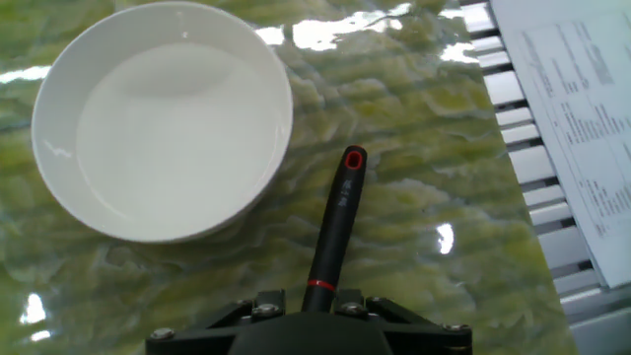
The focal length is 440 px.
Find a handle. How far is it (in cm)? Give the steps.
Location: (342, 203)
Endpoints: (321, 226), (350, 233)
Size in pixels = √((350 − 321)² + (233 − 226)²) = 30 px
True size ≈ 2.4 cm
Distance = focal length × true size / size in pixels = 440 × 2.4 / 30 = 35.2 cm
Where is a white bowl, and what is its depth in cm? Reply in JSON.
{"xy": [163, 112], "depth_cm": 38.5}
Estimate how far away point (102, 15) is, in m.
0.428
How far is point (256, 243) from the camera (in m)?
0.383
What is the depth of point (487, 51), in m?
0.441
